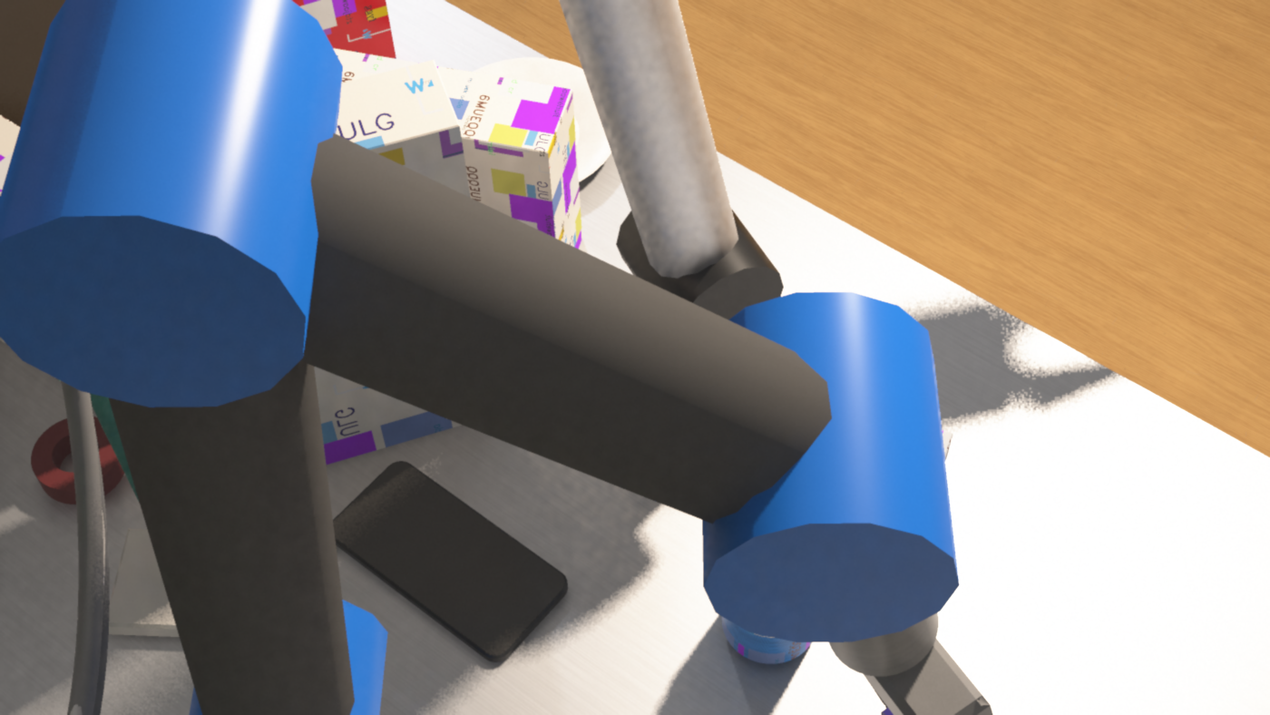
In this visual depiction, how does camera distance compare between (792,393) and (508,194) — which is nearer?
(792,393)

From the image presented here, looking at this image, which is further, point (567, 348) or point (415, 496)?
point (415, 496)

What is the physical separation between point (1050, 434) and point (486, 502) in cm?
39.0

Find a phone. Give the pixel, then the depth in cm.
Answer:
[449,561], 113.2 cm

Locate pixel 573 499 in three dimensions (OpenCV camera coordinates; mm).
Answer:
(-41, 96, 1168)

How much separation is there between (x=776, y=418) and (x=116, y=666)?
0.619 meters

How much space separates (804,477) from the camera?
649mm

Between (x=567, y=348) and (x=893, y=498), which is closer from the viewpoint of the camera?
(x=567, y=348)

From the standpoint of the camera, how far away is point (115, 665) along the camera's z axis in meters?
1.102

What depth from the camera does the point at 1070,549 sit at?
113.8cm

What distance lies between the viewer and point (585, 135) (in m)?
1.352

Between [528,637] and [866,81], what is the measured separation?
4.292 feet

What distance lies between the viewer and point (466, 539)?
1.142 metres

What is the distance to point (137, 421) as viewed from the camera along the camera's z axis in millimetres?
620

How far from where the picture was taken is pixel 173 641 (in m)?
1.112

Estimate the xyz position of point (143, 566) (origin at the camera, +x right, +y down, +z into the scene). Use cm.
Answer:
(-32.0, 13.6, 112.7)

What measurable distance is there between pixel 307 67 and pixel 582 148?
785 mm

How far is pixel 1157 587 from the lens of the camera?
112.1 cm
